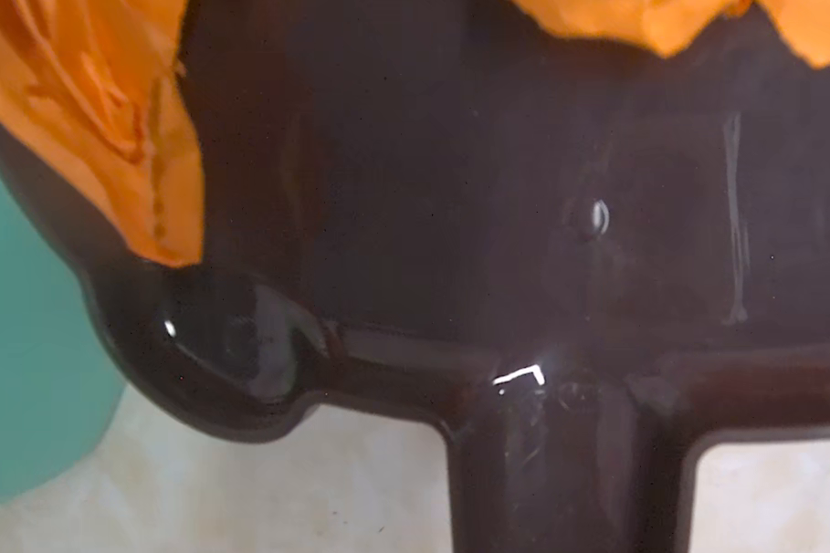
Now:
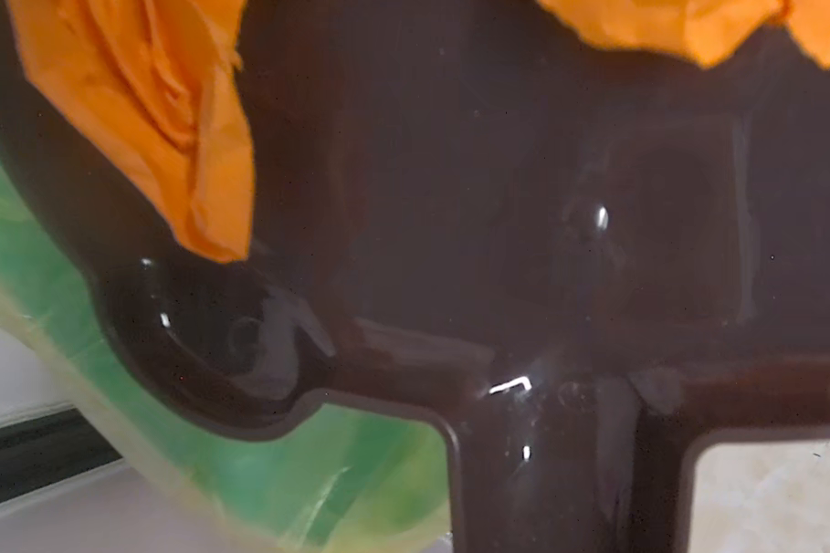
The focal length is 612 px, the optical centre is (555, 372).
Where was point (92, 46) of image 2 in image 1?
moved
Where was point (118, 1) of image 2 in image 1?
moved
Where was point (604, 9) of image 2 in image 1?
moved
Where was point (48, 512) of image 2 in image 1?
out of view
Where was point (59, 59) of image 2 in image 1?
moved
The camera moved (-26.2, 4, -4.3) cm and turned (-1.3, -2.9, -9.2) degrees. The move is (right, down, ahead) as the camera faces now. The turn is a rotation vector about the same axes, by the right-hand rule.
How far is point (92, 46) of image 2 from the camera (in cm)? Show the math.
In image 1: it moved, so can't triangulate
Estimated depth ≈ 6.8 cm
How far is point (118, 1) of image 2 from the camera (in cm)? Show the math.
In image 1: it moved, so can't triangulate
Estimated depth ≈ 6.7 cm
